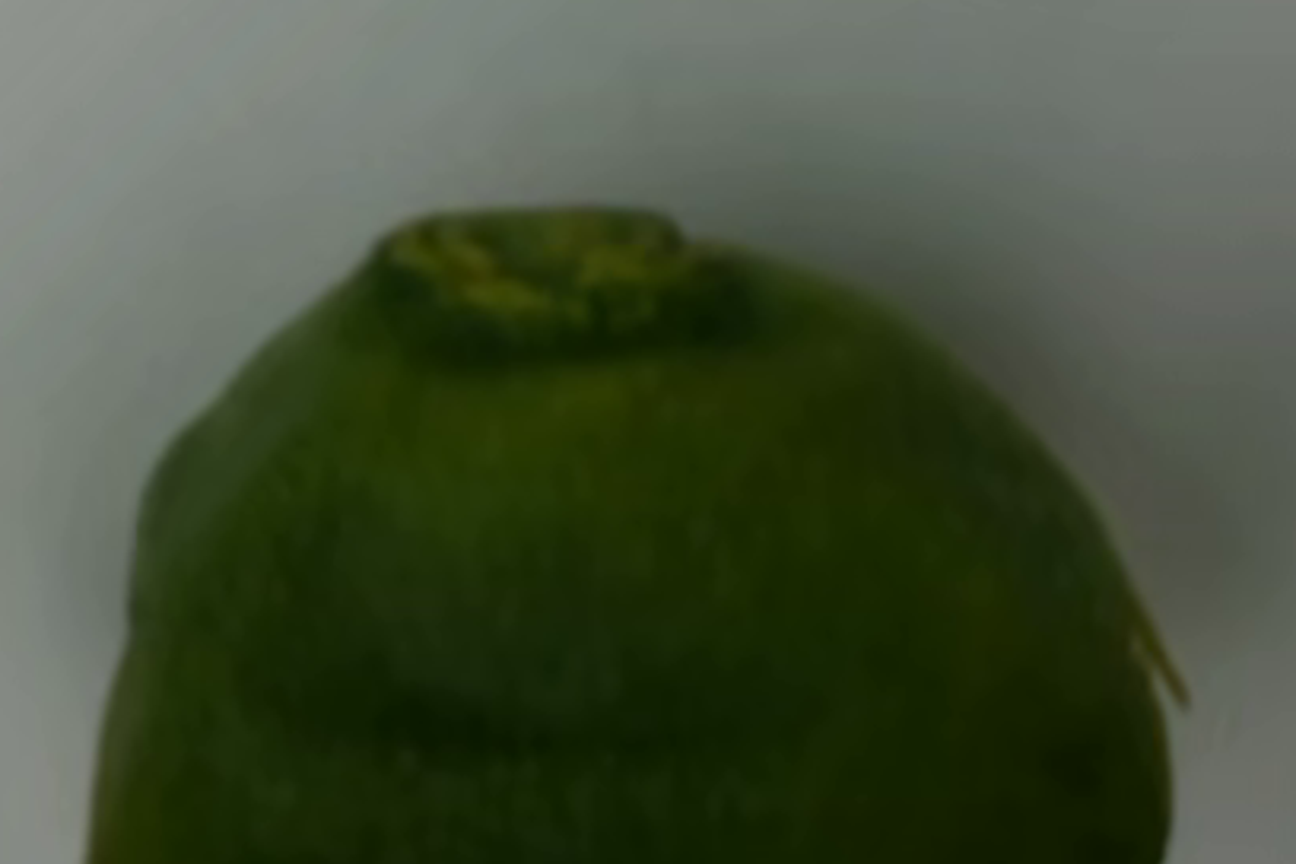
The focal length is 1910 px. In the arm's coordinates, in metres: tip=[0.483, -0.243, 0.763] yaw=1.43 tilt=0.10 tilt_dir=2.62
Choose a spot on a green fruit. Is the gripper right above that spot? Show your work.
Green fruit: at (640, 668)
Going straight down, the gripper lands at: (614, 800)
Offset right in the picture ≈ 0.000 m
Offset up in the picture ≈ 0.018 m
Picture right, in the arm's axes = (cos(yaw), sin(yaw)) = (cos(1.43), sin(1.43)) = (0.140, 0.990)
Picture up, in the arm's axes = (-sin(yaw), cos(yaw)) = (-0.990, 0.140)
Move = offset right × picture right + offset up × picture up = 0.000 × (0.140, 0.990) + 0.018 × (-0.990, 0.140) = (-0.018, 0.003) m
Goal = tip + move = (0.483, -0.243) + (-0.018, 0.003) = (0.465, -0.240) m
Length of the move = √((-0.018)² + 0.003²) = 0.018 m
Lined up (within 0.02 m)? 0.018 < 0.02, so yes
